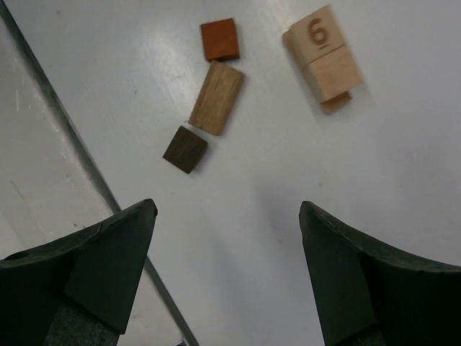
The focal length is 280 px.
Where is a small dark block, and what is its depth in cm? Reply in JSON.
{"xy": [186, 149], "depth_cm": 25.6}
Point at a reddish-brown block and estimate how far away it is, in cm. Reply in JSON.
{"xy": [218, 34], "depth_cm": 23.5}
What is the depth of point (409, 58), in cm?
23.0
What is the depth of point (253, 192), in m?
0.272
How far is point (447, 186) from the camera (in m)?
0.245
